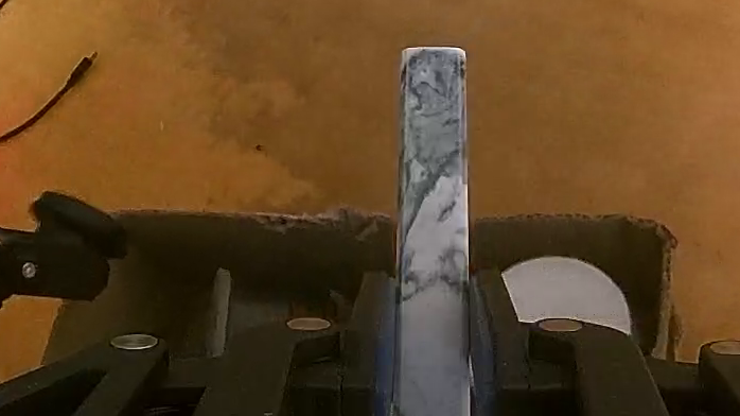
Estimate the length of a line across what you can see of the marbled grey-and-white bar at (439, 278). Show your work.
True span ≈ 1.1 cm
Opposite edges: (399, 278), (468, 278)
Apparent span = 468 - 399 = 69 px
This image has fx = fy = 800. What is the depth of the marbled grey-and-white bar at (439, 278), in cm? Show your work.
Distance = focal length × true span / apparent span = 800 × 1.1 / 69 = 12.8 cm
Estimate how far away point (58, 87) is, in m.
0.512
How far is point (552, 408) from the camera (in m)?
0.089
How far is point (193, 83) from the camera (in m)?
0.462
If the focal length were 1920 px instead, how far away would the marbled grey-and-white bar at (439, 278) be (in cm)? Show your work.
Distance = focal length × true span / apparent span = 1920 × 1.1 / 69 = 30.6 cm
